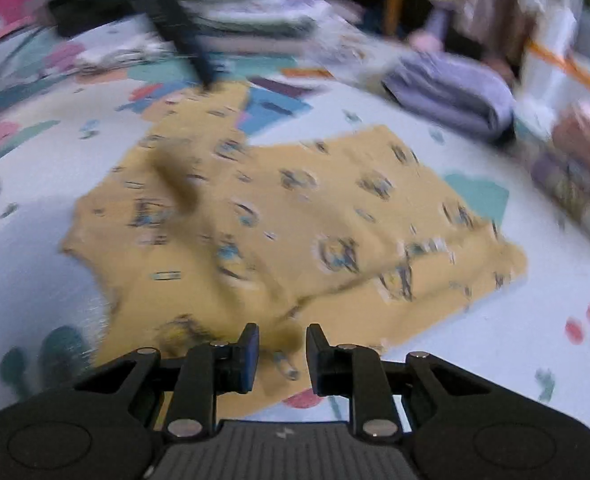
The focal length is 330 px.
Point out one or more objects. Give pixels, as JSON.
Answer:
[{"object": "white bin", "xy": [556, 55]}]

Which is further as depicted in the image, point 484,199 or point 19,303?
point 484,199

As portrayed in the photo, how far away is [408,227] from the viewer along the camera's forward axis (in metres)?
0.26

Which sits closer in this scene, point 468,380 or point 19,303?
point 468,380

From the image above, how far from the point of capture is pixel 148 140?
336 mm

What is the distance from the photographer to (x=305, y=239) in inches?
9.55

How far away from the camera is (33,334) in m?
0.17

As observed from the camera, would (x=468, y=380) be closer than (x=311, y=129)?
Yes

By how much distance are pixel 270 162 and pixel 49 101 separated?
49.5 cm

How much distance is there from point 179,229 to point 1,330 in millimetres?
162

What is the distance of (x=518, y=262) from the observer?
237 millimetres

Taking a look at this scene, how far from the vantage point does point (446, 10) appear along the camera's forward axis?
0.73 m

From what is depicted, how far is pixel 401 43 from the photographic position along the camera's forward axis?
852mm

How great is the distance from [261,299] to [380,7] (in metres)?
1.14

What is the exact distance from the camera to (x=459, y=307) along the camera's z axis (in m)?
0.21

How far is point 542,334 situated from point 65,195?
436mm

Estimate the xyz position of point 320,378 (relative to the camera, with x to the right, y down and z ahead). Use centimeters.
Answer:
(0.8, 4.2, 9.4)

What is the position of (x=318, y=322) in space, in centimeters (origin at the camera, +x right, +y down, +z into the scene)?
(1.4, 4.9, 19.5)
